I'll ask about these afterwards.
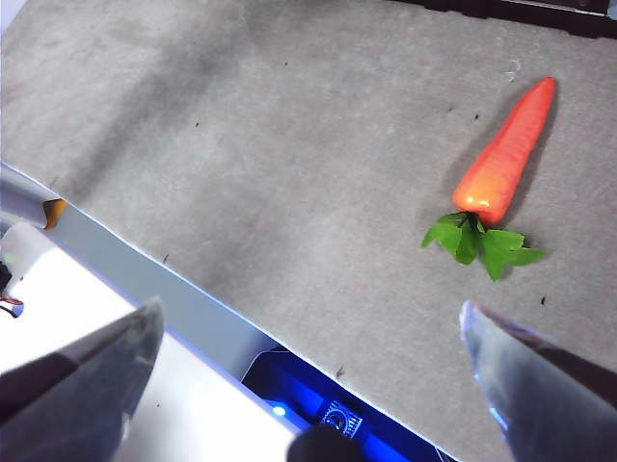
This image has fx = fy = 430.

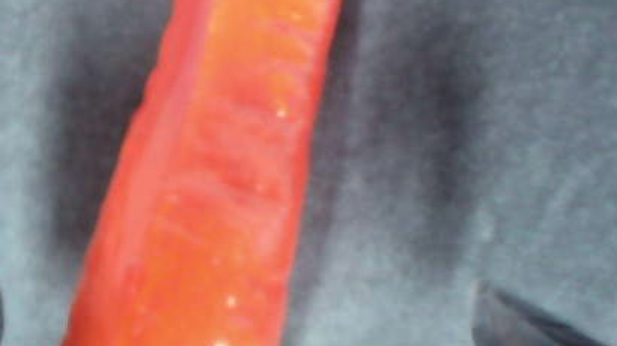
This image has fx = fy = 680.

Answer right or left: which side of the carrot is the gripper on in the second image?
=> Right.
